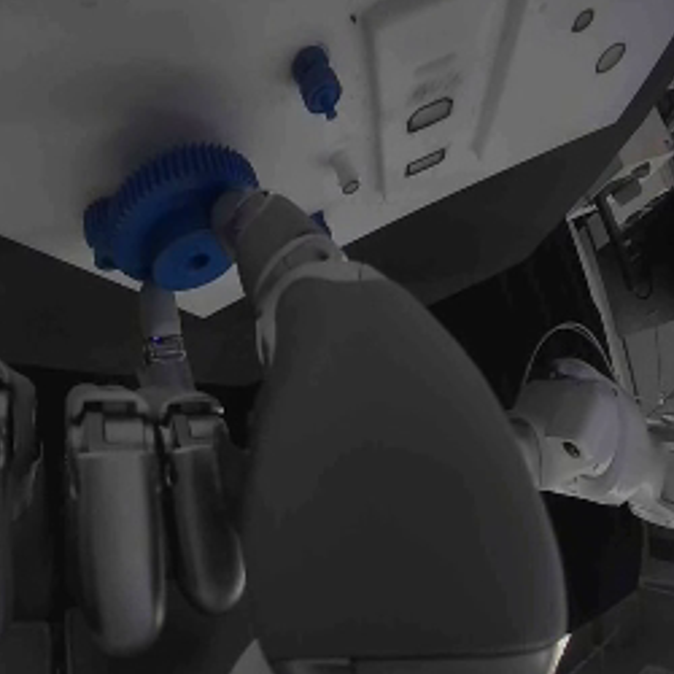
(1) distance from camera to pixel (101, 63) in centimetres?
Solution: 8.0
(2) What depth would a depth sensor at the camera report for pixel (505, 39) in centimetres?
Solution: 13.6
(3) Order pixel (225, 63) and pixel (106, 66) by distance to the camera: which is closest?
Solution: pixel (106, 66)
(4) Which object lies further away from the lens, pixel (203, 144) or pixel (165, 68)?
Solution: pixel (203, 144)
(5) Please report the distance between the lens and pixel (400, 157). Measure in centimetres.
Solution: 18.6
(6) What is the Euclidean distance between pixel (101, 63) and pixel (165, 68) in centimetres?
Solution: 2.1
